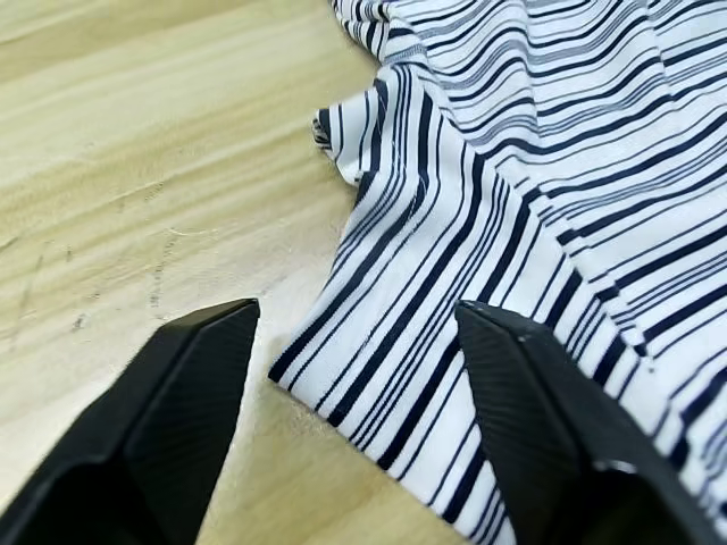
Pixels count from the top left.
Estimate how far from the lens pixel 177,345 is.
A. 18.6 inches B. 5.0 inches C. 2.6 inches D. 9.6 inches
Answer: C. 2.6 inches
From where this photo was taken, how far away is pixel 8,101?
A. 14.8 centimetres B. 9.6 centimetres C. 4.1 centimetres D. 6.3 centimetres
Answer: A. 14.8 centimetres
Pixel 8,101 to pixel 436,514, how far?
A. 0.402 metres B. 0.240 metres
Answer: B. 0.240 metres
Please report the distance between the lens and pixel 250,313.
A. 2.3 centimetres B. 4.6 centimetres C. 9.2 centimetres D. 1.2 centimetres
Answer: C. 9.2 centimetres
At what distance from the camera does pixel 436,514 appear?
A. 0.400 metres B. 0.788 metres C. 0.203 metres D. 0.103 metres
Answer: D. 0.103 metres
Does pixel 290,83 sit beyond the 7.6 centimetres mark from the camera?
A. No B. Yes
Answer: B. Yes
